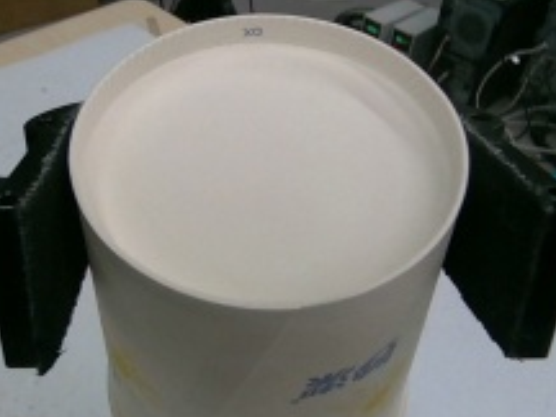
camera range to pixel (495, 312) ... 9 centimeters
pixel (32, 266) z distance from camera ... 7 centimeters
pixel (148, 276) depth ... 7 centimeters
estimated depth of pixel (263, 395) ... 8 centimeters
